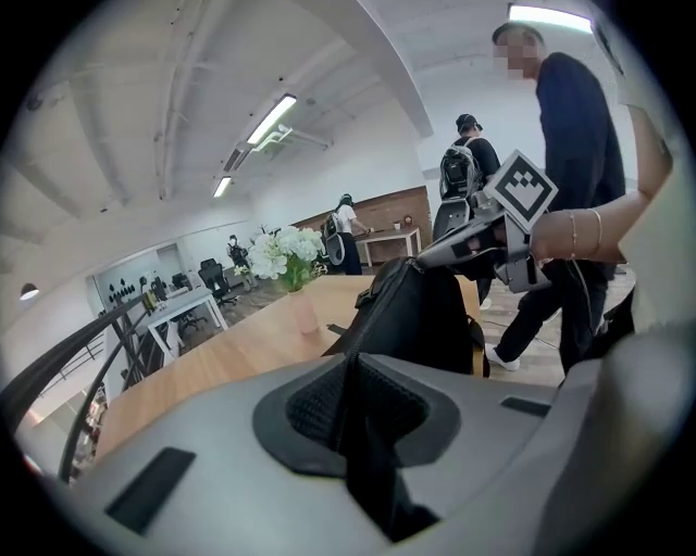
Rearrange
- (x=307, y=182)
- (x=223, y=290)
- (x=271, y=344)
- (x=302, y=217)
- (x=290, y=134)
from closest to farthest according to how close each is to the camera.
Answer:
(x=271, y=344) → (x=290, y=134) → (x=223, y=290) → (x=307, y=182) → (x=302, y=217)

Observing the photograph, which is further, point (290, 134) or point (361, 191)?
point (361, 191)

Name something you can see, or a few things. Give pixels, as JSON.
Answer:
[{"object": "bag", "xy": [425, 316]}]

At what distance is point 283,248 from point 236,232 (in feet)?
19.47

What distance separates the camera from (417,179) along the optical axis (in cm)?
240.6

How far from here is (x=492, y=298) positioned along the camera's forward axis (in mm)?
1454

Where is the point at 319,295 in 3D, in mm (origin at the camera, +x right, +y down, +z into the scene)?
(-124, 86, 685)

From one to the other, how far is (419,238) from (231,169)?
4034mm

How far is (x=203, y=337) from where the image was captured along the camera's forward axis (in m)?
2.04

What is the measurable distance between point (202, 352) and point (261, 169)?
4803 mm

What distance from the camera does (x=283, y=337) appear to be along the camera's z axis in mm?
447

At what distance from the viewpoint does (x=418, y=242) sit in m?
2.85

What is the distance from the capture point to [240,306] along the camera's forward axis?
3.08m

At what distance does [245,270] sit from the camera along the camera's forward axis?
0.958 ft

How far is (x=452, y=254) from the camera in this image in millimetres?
184

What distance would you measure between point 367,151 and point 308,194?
65.75 inches

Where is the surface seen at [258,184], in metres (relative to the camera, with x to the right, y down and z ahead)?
(-2.787, -2.846, 4.327)

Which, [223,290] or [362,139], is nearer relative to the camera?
[362,139]
